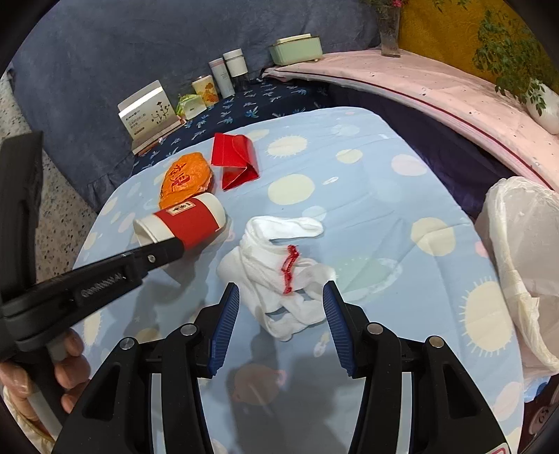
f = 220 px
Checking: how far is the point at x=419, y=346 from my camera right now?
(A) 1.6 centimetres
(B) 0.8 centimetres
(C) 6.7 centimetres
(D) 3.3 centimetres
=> (C)
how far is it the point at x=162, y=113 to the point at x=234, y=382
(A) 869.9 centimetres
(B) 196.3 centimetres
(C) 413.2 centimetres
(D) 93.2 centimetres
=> (D)
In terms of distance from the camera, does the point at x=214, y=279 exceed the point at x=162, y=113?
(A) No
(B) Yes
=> (A)
